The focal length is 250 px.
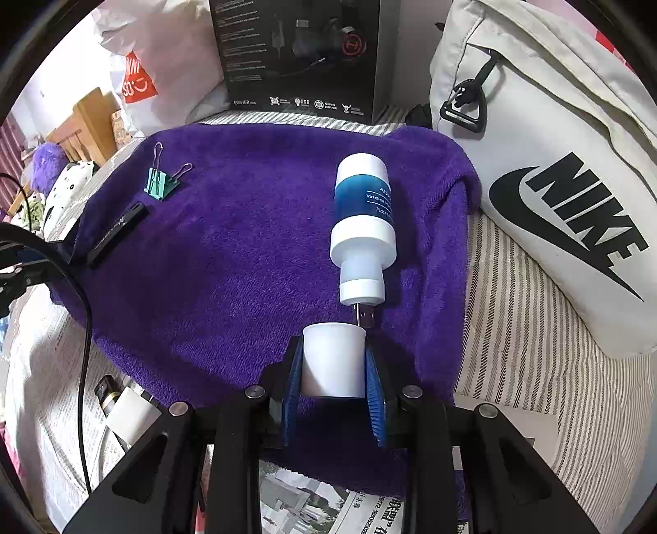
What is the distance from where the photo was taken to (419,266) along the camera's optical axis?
0.483 feet

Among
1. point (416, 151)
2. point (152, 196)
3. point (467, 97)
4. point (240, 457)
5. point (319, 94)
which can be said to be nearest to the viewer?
point (240, 457)

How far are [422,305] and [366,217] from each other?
5.5 cm

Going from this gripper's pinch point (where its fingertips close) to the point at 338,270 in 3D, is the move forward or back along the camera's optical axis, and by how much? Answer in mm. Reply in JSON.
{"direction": "forward", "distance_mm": 20}

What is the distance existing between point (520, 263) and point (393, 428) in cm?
16.6

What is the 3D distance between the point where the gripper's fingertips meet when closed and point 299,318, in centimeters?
2.6

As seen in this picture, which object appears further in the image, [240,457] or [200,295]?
[200,295]

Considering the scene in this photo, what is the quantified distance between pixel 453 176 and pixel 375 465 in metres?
0.173

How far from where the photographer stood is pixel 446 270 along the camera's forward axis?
119 mm

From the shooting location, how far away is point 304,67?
0.675 ft

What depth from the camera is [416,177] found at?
16.6cm

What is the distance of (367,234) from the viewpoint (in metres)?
0.120

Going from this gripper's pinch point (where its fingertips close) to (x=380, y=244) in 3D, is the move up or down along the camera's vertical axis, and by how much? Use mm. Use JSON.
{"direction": "up", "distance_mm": 54}

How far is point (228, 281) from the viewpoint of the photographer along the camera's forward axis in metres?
0.147

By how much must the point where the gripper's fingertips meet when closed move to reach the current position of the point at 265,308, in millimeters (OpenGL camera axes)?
(-40, 20, -9)

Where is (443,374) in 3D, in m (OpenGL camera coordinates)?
(0.044, -0.038, -0.091)

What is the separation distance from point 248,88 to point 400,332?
33.7cm

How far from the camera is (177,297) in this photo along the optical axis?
14.3cm

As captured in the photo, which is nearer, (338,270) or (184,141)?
(338,270)

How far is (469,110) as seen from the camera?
4.95 inches

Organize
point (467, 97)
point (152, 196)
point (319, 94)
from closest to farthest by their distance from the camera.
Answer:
1. point (467, 97)
2. point (152, 196)
3. point (319, 94)

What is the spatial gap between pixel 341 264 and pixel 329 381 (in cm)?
6.1

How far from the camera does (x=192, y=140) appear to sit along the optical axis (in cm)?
20.4

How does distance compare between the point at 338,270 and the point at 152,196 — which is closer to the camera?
the point at 338,270

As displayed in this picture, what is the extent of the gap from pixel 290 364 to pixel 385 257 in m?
0.071

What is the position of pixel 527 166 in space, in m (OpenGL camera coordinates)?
(0.124, 0.072, -0.114)

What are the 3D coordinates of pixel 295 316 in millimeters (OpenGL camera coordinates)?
(-21, -20, -136)
